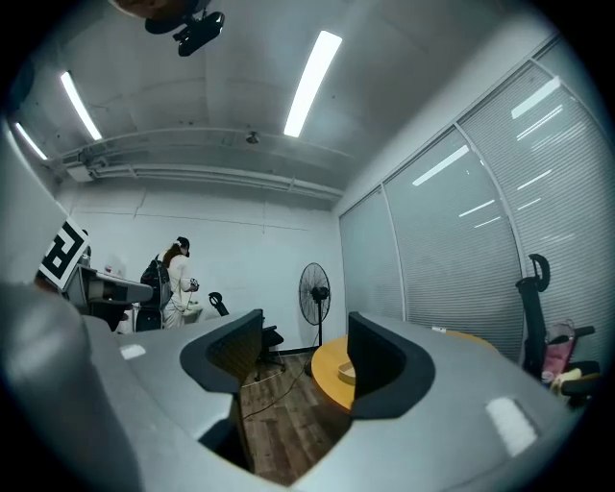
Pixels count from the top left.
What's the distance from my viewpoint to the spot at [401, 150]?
1.3 m
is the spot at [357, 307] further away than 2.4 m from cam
No
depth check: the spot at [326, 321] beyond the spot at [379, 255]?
Yes
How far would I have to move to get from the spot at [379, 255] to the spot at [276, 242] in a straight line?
1.5 m
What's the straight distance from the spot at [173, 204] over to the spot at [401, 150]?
3.3 m
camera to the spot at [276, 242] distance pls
2.3 m
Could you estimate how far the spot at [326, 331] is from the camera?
2.1 m
